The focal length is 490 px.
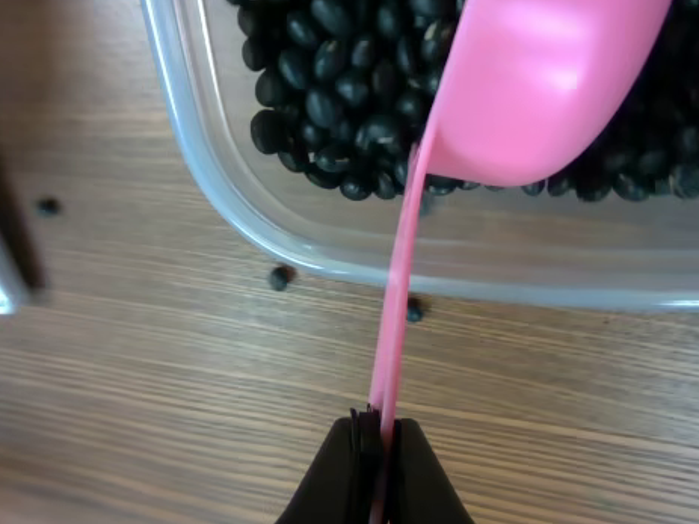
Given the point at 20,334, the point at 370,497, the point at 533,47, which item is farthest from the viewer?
the point at 20,334

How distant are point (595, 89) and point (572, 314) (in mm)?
101

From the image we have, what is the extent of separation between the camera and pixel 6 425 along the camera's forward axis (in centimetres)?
34.9

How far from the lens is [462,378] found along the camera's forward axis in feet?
0.677

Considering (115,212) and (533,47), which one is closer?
(533,47)

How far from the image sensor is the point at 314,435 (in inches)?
9.91

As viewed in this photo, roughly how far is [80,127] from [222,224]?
0.075 m

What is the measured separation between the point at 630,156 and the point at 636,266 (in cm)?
6.5

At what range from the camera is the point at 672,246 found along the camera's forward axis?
0.156 meters

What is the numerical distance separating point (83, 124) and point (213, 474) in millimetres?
204

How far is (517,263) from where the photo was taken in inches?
6.98

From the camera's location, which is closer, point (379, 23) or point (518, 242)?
point (379, 23)

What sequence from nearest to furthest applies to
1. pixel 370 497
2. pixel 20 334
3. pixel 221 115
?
pixel 370 497 → pixel 221 115 → pixel 20 334

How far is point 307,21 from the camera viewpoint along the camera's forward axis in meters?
0.116

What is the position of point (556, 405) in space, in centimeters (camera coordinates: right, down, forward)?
(8.6, 5.9, 19.7)

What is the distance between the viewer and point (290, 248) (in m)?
0.118

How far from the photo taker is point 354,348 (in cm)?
21.9

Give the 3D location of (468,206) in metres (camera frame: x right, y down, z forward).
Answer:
(0.043, -0.020, 0.174)

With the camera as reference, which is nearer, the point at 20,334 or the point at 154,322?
the point at 154,322

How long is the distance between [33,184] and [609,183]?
24.9 cm

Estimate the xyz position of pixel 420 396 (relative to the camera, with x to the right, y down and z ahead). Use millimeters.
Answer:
(32, 60, 218)

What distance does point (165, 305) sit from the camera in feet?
0.813

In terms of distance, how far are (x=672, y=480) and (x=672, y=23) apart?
18.1 cm
